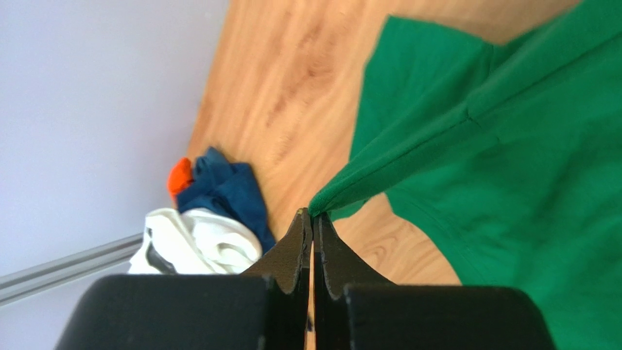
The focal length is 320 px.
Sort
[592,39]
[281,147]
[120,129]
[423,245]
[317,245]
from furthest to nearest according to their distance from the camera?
[120,129] → [281,147] → [423,245] → [592,39] → [317,245]

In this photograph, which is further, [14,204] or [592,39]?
[14,204]

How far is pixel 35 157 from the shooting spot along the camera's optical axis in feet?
1.159

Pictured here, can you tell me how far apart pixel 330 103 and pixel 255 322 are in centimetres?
28.6

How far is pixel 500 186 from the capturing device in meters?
0.220

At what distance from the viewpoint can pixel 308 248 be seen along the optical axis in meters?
0.098

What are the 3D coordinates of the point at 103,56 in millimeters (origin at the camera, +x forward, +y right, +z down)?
(323, -219, -126)

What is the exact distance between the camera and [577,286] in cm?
20.3

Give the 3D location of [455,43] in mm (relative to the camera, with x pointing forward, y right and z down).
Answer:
(217, 97, -94)

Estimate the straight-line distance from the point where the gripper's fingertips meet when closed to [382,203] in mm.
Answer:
153

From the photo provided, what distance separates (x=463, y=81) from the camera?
21.7 centimetres

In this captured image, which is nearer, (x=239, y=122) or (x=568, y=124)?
(x=568, y=124)

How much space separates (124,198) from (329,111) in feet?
1.253

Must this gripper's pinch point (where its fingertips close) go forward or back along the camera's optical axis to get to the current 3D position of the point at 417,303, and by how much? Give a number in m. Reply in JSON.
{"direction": "back", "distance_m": 0.117}

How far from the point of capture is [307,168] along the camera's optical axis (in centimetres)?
34.2

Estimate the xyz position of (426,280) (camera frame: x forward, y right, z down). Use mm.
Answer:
(276, 97, 89)

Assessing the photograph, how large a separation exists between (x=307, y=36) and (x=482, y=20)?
157mm

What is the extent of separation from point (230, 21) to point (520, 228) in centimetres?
36.6

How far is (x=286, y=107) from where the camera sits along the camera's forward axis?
1.126ft

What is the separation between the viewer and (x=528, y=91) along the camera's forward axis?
0.639 ft

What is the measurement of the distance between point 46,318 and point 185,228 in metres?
0.307

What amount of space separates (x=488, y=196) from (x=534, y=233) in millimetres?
37

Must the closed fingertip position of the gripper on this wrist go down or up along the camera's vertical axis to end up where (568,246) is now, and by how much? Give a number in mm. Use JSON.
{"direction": "down", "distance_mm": 25}

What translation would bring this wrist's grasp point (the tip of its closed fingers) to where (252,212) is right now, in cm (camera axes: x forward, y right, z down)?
(23.7, -7.6, 2.3)

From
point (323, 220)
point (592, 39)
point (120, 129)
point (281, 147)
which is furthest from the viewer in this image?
point (120, 129)

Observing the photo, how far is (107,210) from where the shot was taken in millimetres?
490

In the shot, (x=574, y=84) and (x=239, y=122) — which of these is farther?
(x=239, y=122)
